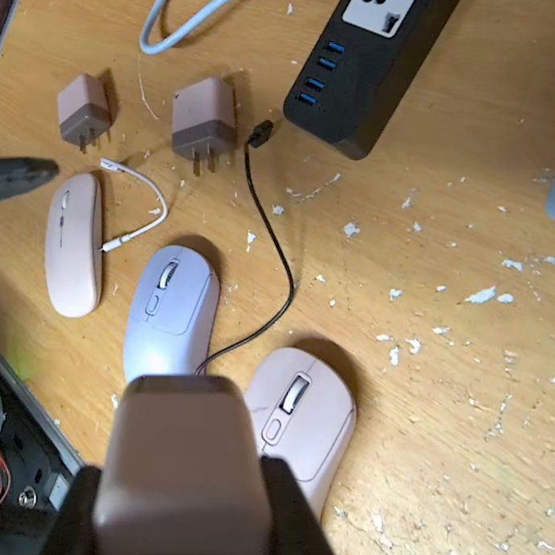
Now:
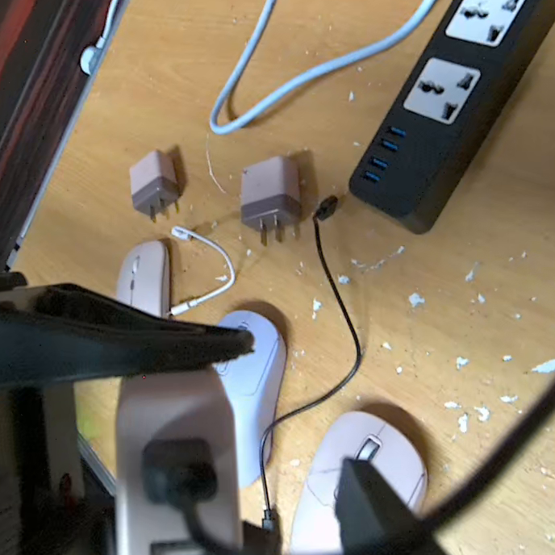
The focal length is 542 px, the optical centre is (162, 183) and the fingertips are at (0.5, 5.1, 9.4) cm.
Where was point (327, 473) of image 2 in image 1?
[257, 410]
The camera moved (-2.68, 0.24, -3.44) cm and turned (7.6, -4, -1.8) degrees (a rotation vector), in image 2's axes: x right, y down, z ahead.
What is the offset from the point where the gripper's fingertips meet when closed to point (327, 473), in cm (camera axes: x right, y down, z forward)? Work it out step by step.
Same point in image 1: (257, 410)
Lens distortion: small, but non-square pixels can throw off triangulation
Depth by eye ≈ 30.6 cm
Right of the camera ≈ 9.3 cm
Down from the camera ≈ 15.3 cm
From the fingertips = (right, down, depth) - fingertips = (9.3, 15.3, 30.6) - (0.5, 5.1, 9.4) = (8.8, 10.2, 21.2) cm
Between the fingers? no
